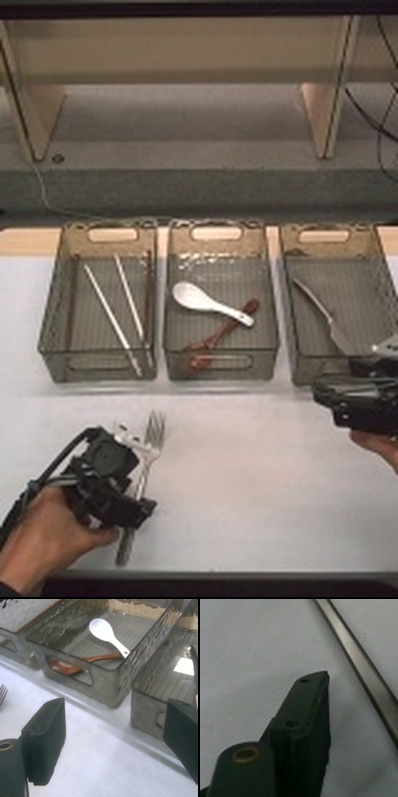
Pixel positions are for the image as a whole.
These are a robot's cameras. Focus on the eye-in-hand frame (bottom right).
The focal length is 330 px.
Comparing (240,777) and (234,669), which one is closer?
(240,777)

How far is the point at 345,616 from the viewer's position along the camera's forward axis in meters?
0.112

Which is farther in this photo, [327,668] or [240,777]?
[327,668]

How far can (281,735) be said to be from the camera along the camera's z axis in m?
0.068

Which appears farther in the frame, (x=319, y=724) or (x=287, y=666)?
(x=287, y=666)

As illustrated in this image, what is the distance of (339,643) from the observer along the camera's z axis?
11.2cm

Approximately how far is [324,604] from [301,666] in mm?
23

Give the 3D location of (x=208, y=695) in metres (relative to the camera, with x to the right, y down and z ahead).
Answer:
(-0.029, -0.001, 0.117)

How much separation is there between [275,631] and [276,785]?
6.3 cm

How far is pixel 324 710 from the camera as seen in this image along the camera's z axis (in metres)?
0.087

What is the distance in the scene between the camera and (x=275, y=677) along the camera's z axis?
11.4cm

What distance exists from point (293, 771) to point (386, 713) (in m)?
0.050

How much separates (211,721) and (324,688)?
0.046 m

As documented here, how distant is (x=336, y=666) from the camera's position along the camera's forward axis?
0.368 ft

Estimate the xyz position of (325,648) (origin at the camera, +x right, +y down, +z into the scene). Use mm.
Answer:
(9, -17, 113)

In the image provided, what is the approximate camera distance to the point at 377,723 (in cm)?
11.0

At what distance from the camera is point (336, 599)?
113 mm

